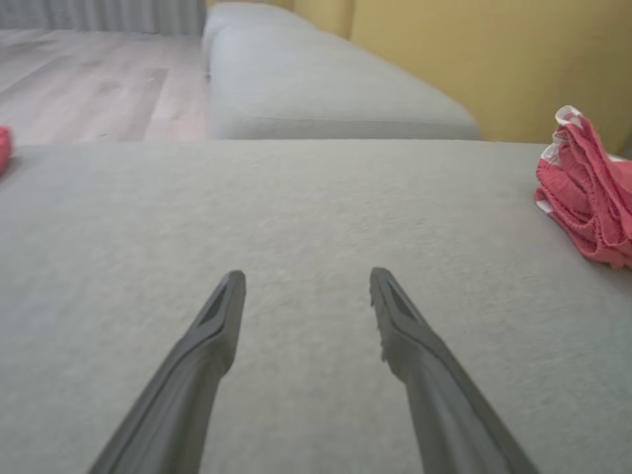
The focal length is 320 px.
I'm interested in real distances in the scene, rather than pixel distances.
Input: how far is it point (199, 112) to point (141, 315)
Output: 1548 millimetres.
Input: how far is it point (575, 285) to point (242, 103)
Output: 580 millimetres.
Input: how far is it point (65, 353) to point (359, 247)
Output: 182 millimetres.
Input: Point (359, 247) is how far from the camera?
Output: 232 millimetres.
